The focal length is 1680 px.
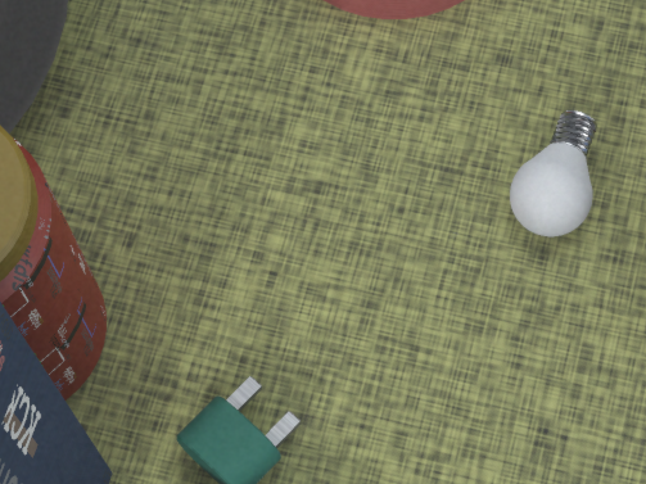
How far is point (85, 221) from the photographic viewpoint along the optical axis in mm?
732

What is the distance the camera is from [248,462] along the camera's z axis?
2.175 feet

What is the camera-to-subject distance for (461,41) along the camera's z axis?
0.76 meters

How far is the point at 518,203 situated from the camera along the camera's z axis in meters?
0.70

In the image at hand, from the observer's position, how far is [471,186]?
728mm

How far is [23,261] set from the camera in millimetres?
594

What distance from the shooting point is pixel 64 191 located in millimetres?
739

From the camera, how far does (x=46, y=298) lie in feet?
2.03
